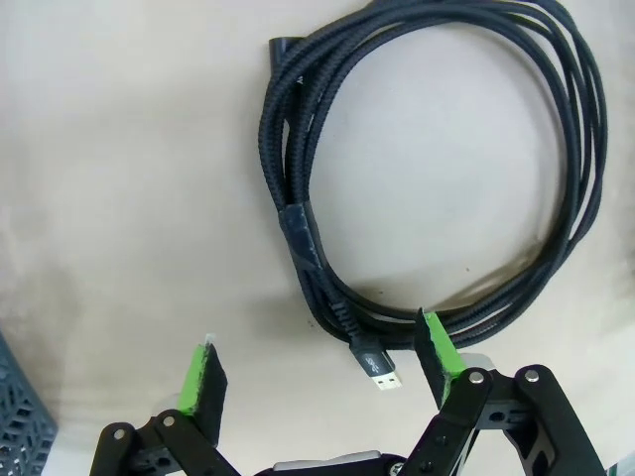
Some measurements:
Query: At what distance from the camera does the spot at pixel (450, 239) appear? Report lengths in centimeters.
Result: 16.4 centimeters
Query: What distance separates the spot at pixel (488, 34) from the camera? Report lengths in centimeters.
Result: 13.1 centimeters
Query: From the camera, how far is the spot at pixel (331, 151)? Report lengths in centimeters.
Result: 14.5 centimeters
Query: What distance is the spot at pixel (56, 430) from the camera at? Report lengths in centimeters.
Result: 18.9 centimeters
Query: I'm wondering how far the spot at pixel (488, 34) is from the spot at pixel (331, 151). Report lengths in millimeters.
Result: 93 millimeters
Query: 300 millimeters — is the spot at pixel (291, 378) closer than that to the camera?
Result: yep
